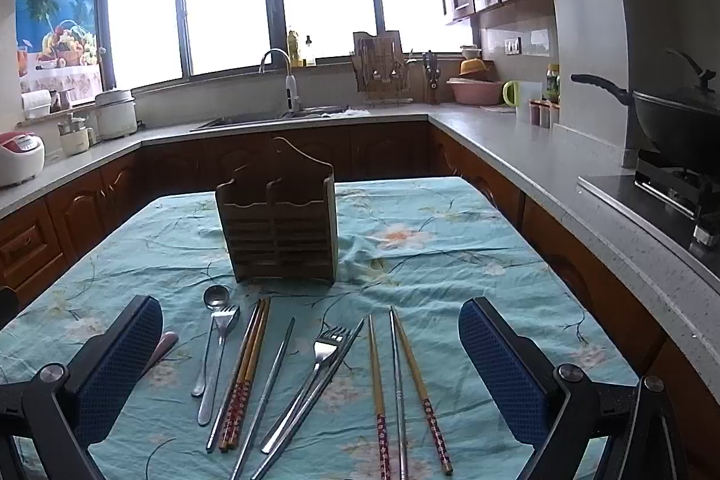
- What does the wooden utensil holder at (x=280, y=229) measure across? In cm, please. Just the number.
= 14.4
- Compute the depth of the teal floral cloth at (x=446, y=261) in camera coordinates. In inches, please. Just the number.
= 17.3
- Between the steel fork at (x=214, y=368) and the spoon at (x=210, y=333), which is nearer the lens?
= steel fork
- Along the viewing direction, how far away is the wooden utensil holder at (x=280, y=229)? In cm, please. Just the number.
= 42.0
